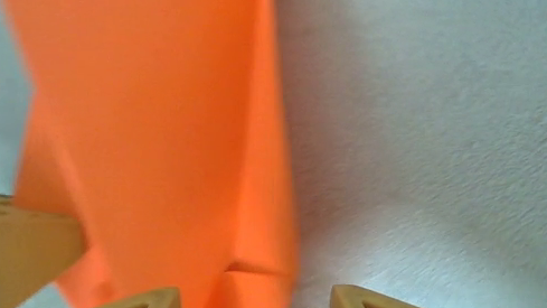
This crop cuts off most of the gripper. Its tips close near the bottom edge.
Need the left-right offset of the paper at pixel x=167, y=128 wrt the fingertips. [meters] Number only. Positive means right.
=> -0.027
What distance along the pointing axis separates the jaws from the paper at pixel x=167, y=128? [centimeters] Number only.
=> 5.1
